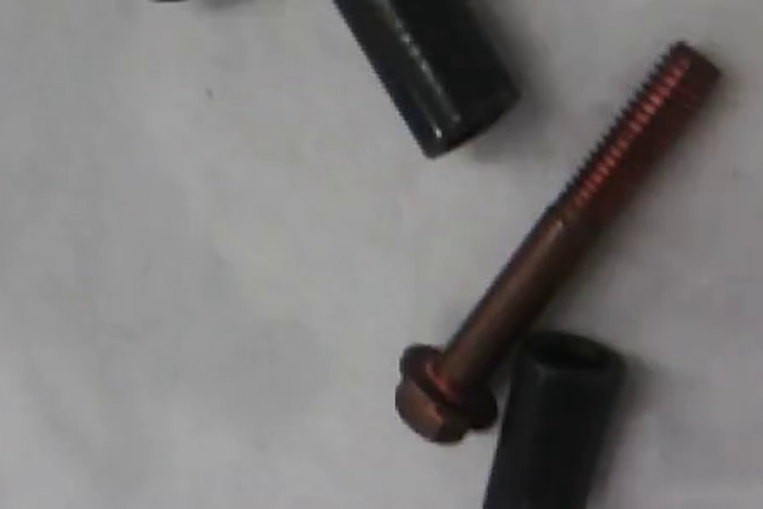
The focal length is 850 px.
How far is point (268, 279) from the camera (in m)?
0.161
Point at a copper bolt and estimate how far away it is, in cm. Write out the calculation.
Location: (442, 396)
Endpoints: (413, 429), (717, 81)
Apparent span = √((717 − 413)² + (429 − 81)²) = 462 px
Actual span ≈ 6.8 cm
Distance = focal length × actual span / apparent span = 850 × 6.8 / 462 = 12.5 cm
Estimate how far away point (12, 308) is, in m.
0.193
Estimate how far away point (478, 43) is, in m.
0.120
